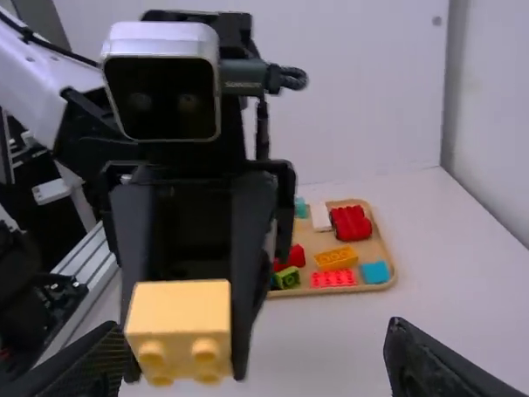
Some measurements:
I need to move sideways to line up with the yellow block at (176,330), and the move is 23 millimetres left.
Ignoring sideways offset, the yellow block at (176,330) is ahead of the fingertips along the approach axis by 6 millimetres.
